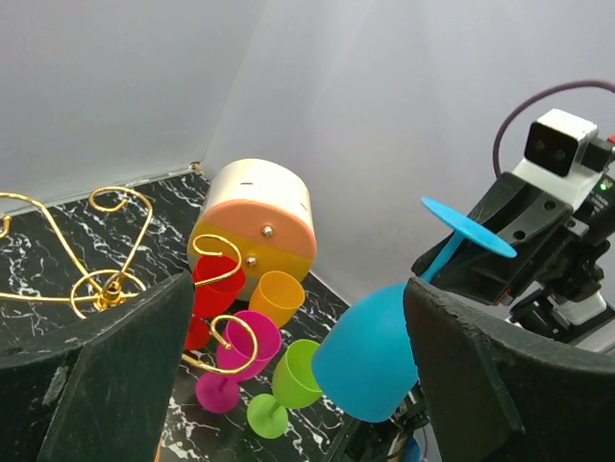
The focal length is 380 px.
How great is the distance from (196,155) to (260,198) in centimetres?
53.6

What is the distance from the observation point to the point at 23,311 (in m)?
0.569

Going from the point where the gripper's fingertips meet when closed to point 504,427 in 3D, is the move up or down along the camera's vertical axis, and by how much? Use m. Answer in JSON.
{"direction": "down", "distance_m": 0.019}

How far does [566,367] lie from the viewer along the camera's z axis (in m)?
0.059

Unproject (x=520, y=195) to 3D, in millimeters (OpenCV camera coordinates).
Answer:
(185, -32, 315)

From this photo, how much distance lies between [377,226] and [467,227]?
0.639 metres

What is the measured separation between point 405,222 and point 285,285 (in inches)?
13.52

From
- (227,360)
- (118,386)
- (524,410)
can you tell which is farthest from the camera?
(227,360)

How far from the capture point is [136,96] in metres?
0.790

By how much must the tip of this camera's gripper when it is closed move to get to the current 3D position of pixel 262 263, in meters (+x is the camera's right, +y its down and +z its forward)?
(-0.068, 0.036, 0.551)

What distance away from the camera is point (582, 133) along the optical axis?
27.8 cm

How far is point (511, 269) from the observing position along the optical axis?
29.6 cm

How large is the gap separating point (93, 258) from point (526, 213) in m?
0.698

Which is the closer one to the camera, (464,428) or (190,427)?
(464,428)

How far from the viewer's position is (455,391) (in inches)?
3.77

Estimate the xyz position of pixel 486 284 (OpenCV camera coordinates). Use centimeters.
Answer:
(14.9, 4.1, 29.9)

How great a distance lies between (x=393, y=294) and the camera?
0.288 metres

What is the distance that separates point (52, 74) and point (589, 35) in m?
0.873

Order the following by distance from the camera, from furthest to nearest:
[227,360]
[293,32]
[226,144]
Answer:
[226,144], [293,32], [227,360]

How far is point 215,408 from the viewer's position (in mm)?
593

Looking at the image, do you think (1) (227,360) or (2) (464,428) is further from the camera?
(1) (227,360)

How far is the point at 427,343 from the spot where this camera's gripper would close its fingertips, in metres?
0.055

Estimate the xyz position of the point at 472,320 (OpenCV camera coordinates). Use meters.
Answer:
(0.043, 0.022, 0.094)

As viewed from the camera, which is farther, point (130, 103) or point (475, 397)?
point (130, 103)

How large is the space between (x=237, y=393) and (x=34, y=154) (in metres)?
0.567

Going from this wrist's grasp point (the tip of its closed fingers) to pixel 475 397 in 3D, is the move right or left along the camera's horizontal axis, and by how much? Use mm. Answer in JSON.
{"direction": "right", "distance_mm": 42}

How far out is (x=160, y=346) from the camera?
4.56 inches
